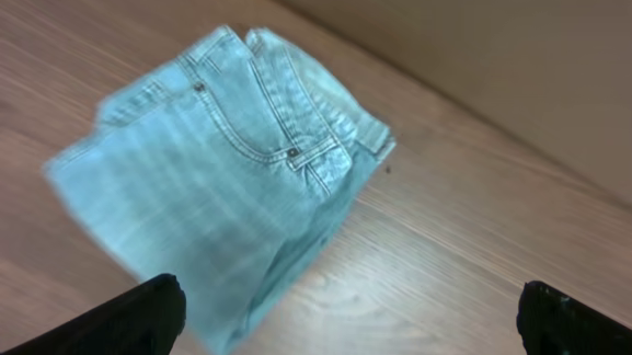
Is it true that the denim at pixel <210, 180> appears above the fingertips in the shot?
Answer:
Yes.
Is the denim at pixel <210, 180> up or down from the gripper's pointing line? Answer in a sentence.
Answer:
To aim directly at the denim at pixel <210, 180>, the end effector must shift, in its own frame, down.
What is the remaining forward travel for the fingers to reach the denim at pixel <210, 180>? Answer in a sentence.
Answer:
To be level with the denim at pixel <210, 180>, the gripper must still advance 217 millimeters.
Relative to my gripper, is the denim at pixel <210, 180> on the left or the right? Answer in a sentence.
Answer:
Relative to the gripper, the denim at pixel <210, 180> is on the left.
